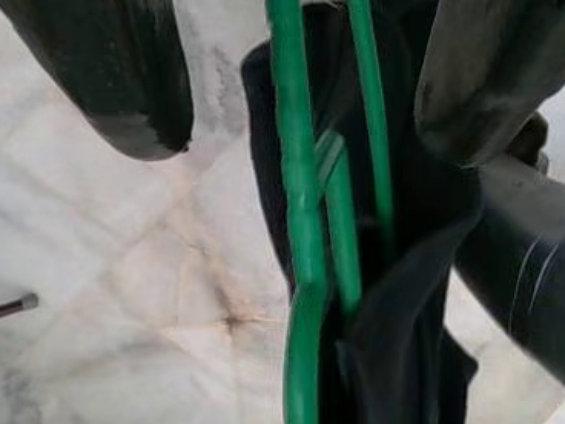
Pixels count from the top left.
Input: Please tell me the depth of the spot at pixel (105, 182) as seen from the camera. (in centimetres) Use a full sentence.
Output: The spot at pixel (105, 182) appears at a camera distance of 89.8 centimetres.
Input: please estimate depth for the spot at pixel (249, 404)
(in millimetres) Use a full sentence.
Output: From the viewpoint of this photo, the spot at pixel (249, 404) is 1099 millimetres away.
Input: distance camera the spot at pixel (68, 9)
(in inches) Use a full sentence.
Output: The spot at pixel (68, 9) appears at a camera distance of 2.4 inches.
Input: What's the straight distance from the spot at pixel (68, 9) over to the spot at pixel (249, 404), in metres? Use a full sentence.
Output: Measured point to point, the spot at pixel (68, 9) and the spot at pixel (249, 404) are 1.102 metres apart.
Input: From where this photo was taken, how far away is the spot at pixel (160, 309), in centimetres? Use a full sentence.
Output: The spot at pixel (160, 309) has a depth from the camera of 101.1 centimetres.
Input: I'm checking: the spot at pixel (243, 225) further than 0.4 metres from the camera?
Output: yes
